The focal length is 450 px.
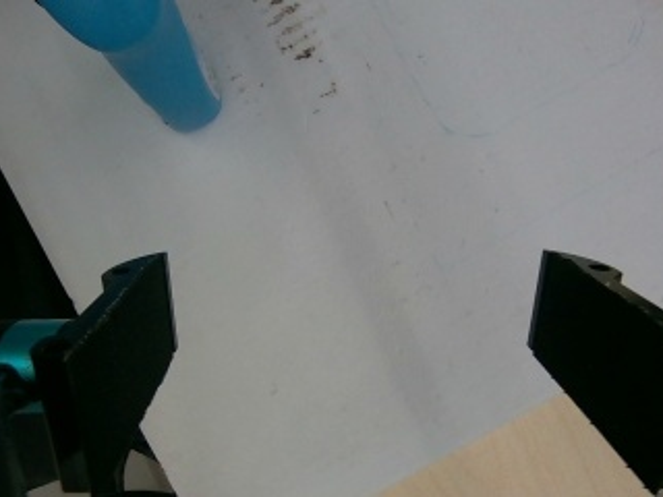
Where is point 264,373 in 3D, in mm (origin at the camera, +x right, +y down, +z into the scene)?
(-50, 92, 329)

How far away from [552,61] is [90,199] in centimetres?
35.9

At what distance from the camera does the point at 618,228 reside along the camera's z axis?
35.0 cm

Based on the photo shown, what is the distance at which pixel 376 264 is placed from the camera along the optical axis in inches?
13.19

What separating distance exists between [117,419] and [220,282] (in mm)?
262

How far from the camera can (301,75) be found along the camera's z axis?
33.1cm

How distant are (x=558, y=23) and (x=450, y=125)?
4.45 inches

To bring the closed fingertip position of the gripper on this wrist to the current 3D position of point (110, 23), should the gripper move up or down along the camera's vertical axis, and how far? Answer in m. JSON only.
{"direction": "up", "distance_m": 0.094}

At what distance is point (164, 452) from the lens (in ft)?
1.061

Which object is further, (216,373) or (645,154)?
(645,154)

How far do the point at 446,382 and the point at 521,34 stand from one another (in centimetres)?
26.6

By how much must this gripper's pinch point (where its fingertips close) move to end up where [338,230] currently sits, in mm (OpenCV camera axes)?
(3, -19, 220)

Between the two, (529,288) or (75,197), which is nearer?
(75,197)

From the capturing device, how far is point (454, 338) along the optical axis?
1.113ft

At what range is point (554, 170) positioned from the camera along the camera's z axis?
13.63 inches

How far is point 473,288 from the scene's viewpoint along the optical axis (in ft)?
1.118

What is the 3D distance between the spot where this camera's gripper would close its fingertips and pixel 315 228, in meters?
0.220

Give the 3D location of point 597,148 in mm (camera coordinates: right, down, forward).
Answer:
(199, -76, 349)

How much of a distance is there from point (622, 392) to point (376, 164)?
26.9cm

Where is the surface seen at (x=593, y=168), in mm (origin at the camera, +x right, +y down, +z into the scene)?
(196, -60, 349)

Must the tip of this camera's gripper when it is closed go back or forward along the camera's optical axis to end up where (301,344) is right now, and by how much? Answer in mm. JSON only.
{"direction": "forward", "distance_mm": 218}

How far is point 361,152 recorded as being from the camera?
335 millimetres

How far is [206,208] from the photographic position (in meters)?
0.326

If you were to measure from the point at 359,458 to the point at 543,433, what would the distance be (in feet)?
0.459
